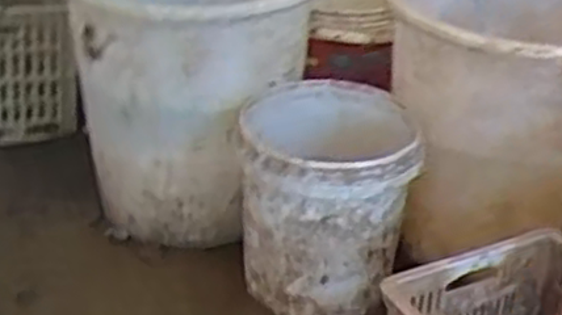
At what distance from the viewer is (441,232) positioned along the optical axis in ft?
5.469

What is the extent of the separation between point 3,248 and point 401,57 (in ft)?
2.696

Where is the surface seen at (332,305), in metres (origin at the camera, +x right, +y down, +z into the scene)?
(0.090, 0.257, 1.587)

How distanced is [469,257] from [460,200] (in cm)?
31.3

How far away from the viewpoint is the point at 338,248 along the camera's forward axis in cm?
150.6

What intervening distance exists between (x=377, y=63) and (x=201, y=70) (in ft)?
1.568

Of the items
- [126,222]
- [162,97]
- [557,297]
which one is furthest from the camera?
[126,222]

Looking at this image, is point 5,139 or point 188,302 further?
point 5,139

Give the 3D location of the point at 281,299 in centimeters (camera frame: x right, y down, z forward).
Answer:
(0.1, 25.0, 160.1)

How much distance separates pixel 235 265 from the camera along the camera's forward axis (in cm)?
170.9

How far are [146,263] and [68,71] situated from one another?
1.794 ft

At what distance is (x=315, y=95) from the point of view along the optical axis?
1674 mm

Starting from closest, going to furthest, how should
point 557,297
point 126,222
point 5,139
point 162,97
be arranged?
point 557,297 < point 162,97 < point 126,222 < point 5,139

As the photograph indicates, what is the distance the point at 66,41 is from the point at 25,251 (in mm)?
551

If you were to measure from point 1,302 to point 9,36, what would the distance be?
2.283 feet

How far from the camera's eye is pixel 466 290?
1.325 metres

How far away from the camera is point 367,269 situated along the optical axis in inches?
61.27

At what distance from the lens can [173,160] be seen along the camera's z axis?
1714mm

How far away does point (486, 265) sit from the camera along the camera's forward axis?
4.329 feet

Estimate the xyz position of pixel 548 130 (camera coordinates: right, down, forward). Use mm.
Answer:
(433, -44, 1472)

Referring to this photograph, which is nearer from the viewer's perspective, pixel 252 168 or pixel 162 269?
pixel 252 168

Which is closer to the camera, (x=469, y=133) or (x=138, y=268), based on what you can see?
(x=469, y=133)

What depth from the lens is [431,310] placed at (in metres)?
1.320
